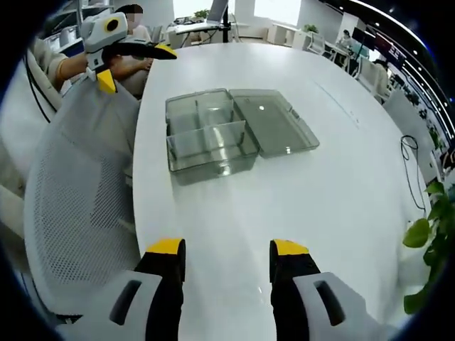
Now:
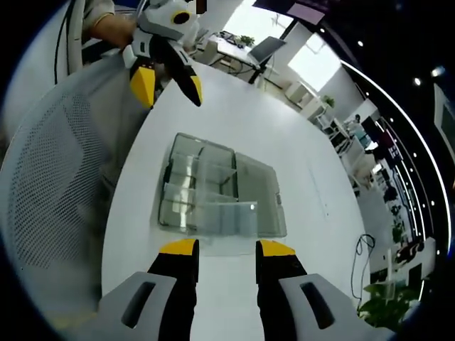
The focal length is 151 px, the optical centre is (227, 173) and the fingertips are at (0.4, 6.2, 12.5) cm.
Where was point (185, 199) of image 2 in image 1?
[192, 142]
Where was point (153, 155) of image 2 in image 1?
[156, 129]
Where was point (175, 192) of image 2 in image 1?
[179, 139]
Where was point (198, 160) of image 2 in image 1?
[197, 111]
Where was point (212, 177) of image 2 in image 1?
[217, 119]
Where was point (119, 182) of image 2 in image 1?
[134, 166]
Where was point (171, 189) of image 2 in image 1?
[175, 138]
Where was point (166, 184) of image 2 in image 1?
[168, 137]
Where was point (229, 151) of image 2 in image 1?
[221, 91]
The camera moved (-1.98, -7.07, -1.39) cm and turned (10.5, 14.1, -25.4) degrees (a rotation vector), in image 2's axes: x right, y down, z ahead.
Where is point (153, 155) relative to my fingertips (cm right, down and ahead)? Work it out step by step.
Match in image 1: (156, 129)
Lens distortion: too large to triangulate
Depth by eye ≈ 25.5 cm
Right of the camera ≈ -13.9 cm
Down from the camera ≈ -3.4 cm
Offset = (right, down, depth) − fingertips = (-13.9, -3.4, 25.5) − (0.4, 6.2, 12.5) = (-14.3, -9.6, 13.0) cm
Between the fingers? no
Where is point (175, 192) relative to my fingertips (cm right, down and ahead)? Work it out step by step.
Match in image 1: (179, 139)
Lens distortion: too large to triangulate
Depth by eye ≈ 19.4 cm
Right of the camera ≈ -7.1 cm
Down from the camera ≈ 2.5 cm
Offset = (right, down, depth) − fingertips = (-7.1, 2.5, 19.4) − (0.4, 6.2, 12.5) = (-7.5, -3.7, 6.9) cm
Between the fingers? no
